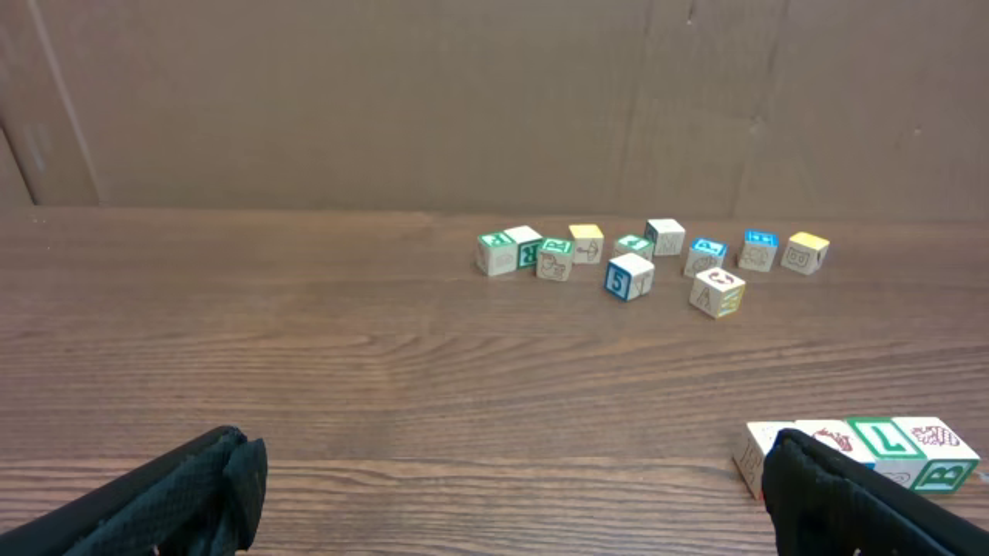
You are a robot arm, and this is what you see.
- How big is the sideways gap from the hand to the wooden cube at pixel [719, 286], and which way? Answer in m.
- 0.191m to the right or so.
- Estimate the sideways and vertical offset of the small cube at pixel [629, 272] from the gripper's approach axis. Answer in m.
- The gripper should go 0.118m to the right and 0.118m down.
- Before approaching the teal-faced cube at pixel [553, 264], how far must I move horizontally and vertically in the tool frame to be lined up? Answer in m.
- Move 0.054m to the right and 0.126m down.
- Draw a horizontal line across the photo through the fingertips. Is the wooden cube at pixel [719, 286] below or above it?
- The wooden cube at pixel [719, 286] appears above the fingertips in the photo.
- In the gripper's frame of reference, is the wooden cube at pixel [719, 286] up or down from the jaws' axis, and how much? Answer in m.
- Go 0.122m down.
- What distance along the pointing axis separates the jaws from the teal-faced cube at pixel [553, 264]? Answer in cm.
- 36.7cm forward.
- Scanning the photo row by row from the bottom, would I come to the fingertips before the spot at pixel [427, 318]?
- Yes.
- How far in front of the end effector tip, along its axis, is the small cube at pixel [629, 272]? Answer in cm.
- Approximately 33.3cm.
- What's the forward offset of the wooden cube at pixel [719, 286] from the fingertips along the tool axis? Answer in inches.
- 12.3in ahead.
